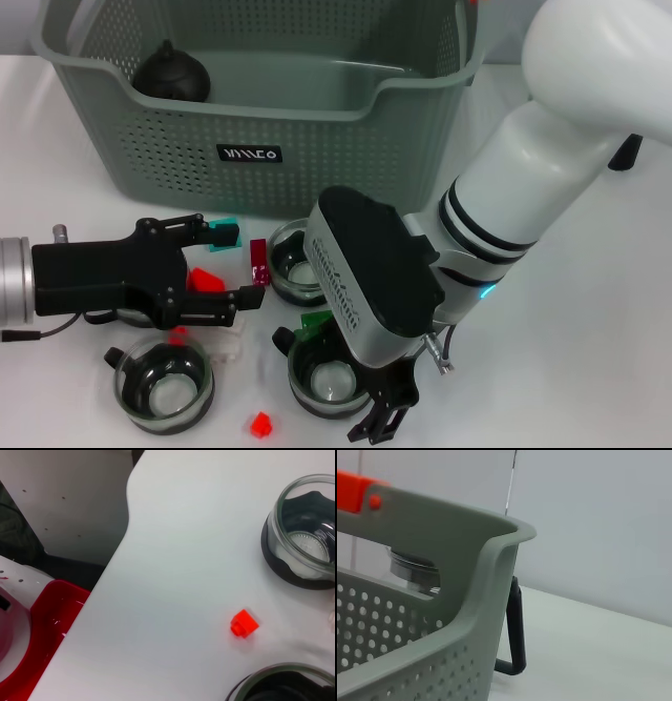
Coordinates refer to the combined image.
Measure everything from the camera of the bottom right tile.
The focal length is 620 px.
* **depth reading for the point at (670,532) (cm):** 88
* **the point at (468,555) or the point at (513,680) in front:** point at (468,555)
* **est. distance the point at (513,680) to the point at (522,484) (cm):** 42
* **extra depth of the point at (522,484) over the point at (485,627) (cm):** 65
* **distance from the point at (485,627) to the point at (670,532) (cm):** 62
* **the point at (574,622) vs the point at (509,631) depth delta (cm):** 24
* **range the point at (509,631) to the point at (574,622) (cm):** 26
